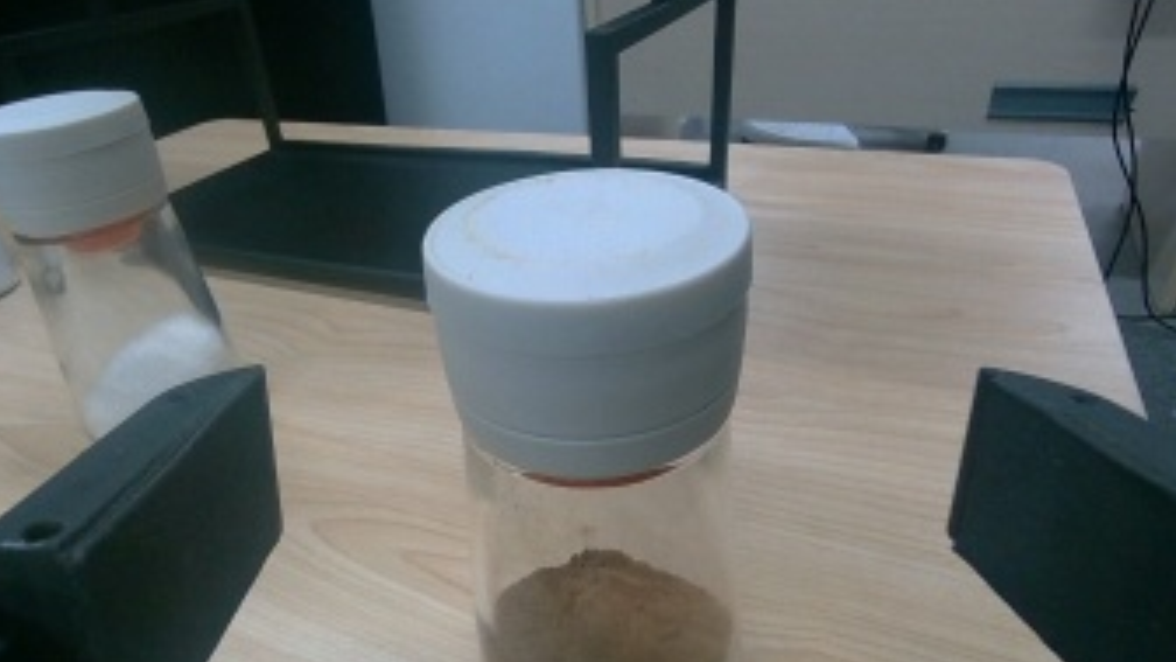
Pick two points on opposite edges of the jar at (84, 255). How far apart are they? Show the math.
Physical size ~ 5.9 cm
Edge pixels: (28, 280), (172, 217)
Size in the image = sqrt((172 - 28)**2 + (280 - 217)**2) = 157 px
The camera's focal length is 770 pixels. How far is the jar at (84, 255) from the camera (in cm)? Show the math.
Depth = focal length * physical size / size in the image = 770 * 5.9 / 157 = 28.9 cm
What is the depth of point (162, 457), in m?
0.070
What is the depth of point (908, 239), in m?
0.483
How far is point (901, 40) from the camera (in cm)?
150.1
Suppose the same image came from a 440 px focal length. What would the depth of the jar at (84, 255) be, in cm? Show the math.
Depth = focal length * physical size / size in the image = 440 * 5.9 / 157 = 16.5 cm
